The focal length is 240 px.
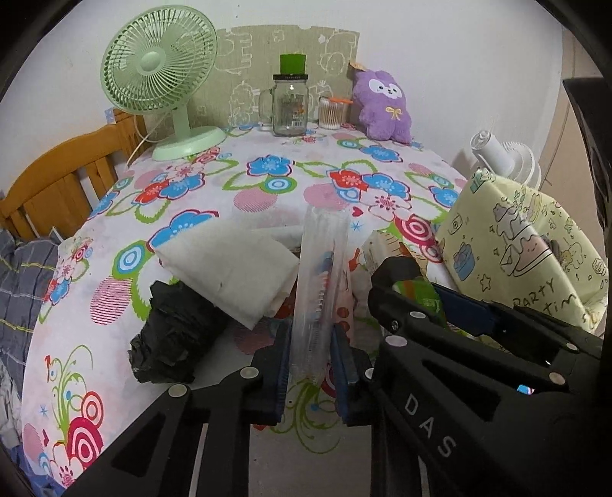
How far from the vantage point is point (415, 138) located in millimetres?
621

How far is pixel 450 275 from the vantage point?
0.204m

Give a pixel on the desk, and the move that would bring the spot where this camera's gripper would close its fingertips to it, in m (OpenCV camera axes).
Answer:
[267, 183], offset (-0.054, -0.147, 0.166)

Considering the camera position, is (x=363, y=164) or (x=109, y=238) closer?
(x=109, y=238)

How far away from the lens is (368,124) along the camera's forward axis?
45.9cm

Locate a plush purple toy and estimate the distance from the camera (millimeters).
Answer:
(382, 107), 425 millimeters

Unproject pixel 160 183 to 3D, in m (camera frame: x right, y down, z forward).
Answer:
(-0.239, -0.135, 0.308)

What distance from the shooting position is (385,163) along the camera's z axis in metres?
0.370

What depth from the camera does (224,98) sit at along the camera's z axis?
0.448m

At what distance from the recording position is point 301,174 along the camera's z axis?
1.037 feet

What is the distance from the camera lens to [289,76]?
340 millimetres

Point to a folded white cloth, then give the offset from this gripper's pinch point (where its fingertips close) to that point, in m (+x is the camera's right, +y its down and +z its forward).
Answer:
(237,267), offset (-0.045, -0.035, 0.014)

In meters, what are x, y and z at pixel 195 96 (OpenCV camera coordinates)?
(-0.283, -0.427, 0.421)

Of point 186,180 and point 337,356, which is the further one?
point 186,180

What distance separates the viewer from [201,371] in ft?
0.447

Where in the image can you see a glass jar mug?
[290, 105]

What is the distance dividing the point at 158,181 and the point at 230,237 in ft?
0.906

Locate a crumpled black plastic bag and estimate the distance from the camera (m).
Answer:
[172, 336], 0.119 m

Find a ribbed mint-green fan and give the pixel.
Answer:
[160,73]

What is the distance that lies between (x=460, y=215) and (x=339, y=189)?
0.162 metres

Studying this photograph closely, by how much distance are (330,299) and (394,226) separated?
16.7 cm

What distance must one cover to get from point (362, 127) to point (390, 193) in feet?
1.018
